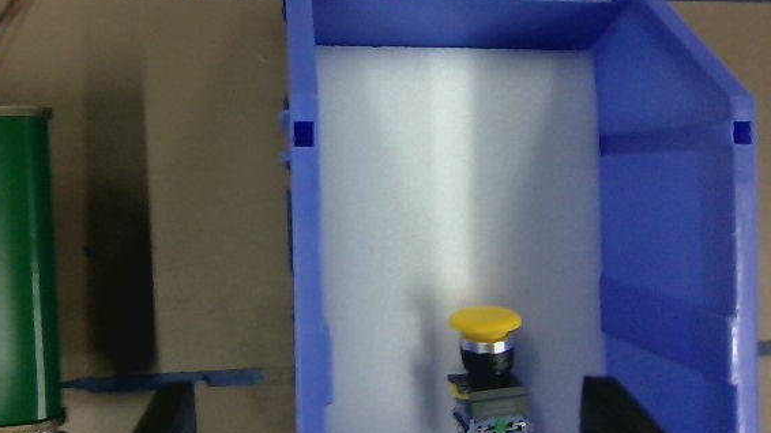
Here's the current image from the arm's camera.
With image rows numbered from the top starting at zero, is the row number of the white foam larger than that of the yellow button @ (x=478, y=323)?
No
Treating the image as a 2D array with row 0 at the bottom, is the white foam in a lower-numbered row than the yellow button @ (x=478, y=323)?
No
